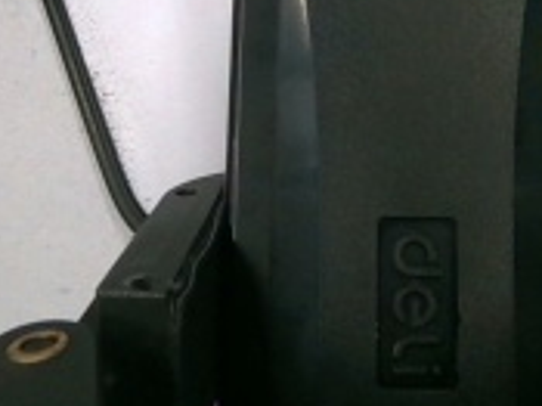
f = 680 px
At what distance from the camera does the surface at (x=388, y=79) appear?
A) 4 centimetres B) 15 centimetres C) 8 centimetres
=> C
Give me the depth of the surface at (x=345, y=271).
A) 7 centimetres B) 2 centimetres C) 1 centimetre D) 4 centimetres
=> A
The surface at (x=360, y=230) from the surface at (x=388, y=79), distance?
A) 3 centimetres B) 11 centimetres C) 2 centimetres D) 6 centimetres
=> C
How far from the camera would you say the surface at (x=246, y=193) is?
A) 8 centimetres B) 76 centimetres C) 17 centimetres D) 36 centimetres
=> A
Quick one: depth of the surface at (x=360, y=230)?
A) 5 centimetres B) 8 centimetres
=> B
